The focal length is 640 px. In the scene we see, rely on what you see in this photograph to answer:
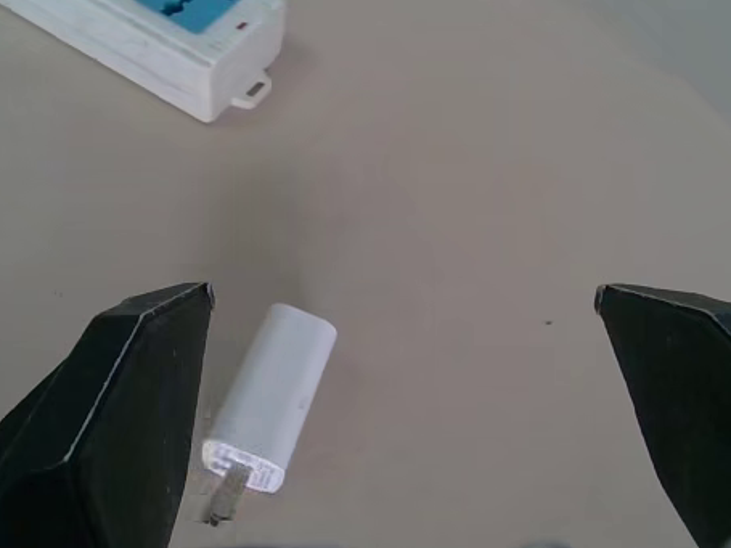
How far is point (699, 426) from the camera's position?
3.05 inches

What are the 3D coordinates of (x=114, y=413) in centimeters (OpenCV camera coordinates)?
(-2.6, 1.4, 6.5)

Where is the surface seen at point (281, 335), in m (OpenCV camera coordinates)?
(-0.026, 0.019, 0.198)

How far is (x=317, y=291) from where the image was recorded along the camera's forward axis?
23.4cm

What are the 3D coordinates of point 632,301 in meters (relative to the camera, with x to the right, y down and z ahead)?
(0.039, 0.004, 0.094)

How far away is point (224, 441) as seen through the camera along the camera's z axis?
0.183 metres

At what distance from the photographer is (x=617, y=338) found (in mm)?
99

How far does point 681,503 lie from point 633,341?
22 mm

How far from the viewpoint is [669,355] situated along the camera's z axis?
0.275ft

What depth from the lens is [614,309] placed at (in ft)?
0.328

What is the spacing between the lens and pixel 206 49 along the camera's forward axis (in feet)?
0.765

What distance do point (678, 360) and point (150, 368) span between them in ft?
0.215

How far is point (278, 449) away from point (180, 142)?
131 mm

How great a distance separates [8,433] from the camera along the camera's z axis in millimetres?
61

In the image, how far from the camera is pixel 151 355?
0.249ft

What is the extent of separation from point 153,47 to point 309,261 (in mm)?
101
